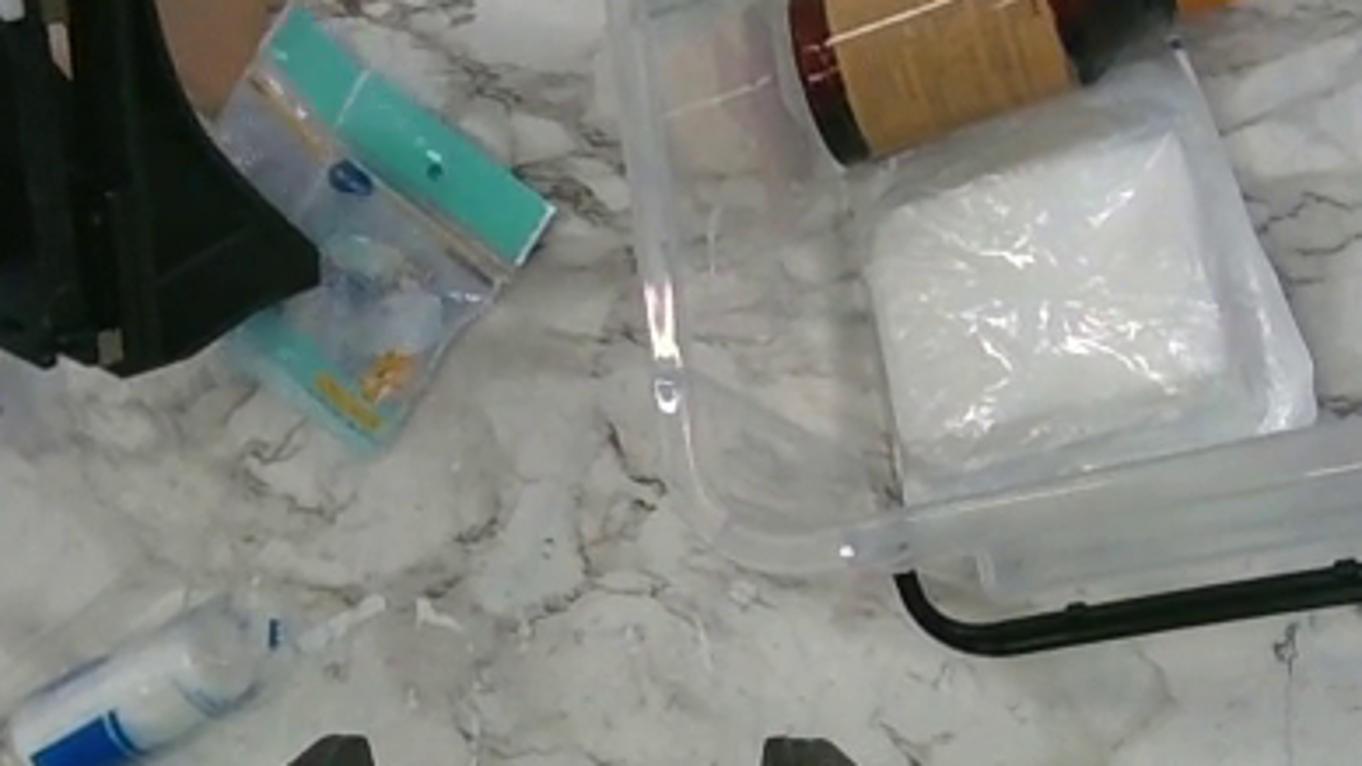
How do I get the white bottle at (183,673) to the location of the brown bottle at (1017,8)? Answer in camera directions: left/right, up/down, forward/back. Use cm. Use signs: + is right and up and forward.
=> 21.9, 15.3, -11.3
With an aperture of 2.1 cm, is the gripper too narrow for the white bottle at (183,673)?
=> Yes
